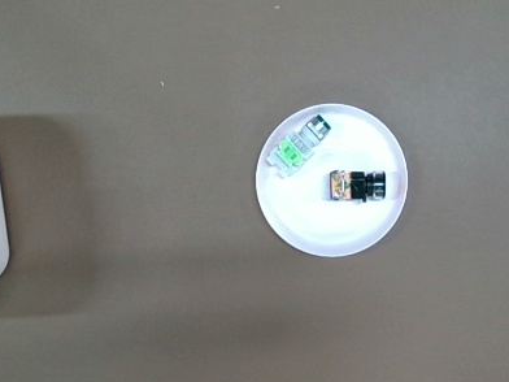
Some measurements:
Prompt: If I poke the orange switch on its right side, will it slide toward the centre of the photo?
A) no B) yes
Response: B

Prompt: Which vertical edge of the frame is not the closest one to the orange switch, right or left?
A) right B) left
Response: B

